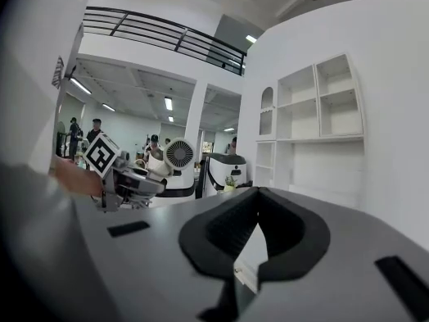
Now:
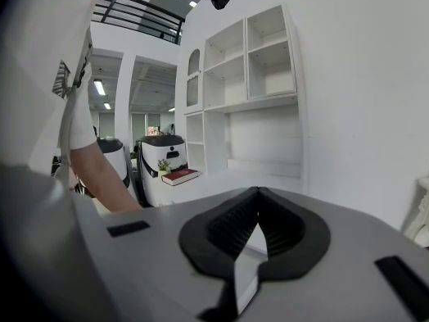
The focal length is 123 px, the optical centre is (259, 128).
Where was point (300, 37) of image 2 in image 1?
[361, 79]
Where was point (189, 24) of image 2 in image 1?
[251, 59]
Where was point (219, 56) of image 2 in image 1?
[287, 93]
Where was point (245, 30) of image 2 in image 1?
[315, 76]
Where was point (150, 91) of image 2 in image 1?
[211, 112]
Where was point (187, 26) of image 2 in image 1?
[248, 60]
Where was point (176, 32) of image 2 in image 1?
[239, 64]
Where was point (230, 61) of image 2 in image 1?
[303, 101]
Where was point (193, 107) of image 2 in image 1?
[266, 136]
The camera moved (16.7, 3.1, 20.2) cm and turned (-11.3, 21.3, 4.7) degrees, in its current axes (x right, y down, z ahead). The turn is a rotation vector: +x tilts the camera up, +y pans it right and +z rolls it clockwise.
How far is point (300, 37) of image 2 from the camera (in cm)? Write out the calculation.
In image 1: (361, 79)
Lens distortion: too large to triangulate
Estimated depth ≈ 78.1 cm
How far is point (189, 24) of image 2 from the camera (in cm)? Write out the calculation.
In image 1: (251, 59)
Lens distortion: too large to triangulate
Estimated depth ≈ 175.4 cm
